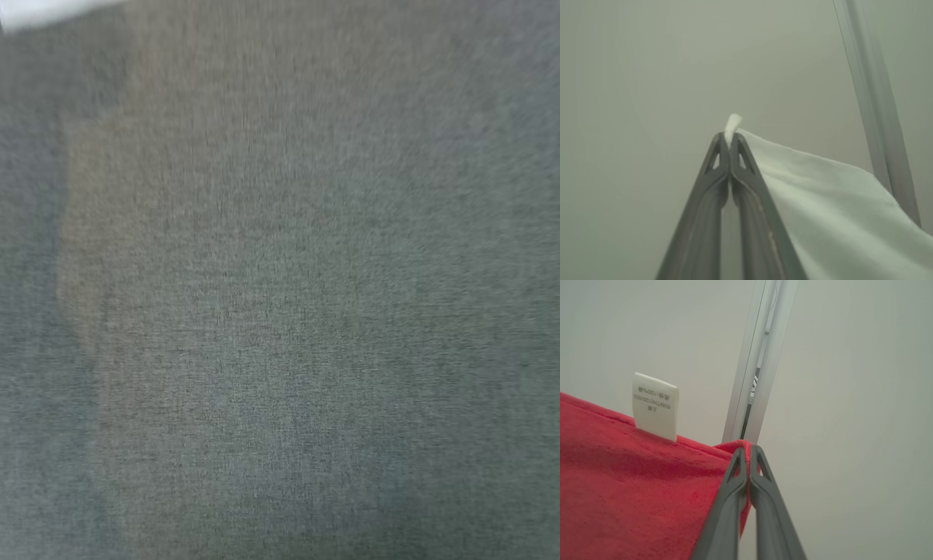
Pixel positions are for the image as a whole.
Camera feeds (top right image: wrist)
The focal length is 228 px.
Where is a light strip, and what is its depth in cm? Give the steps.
Location: (871, 99)
Edge pixels: (855, 89), (889, 80)
Size in pixels = √((889 - 855)² + (89 - 80)²) = 35 px
Real size ≈ 6.7 cm
Distance = focal length × real size / size in pixels = 228 × 6.7 / 35 = 43.6 cm
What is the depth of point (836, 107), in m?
0.408
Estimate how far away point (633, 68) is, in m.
0.385
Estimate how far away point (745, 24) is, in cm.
40.6
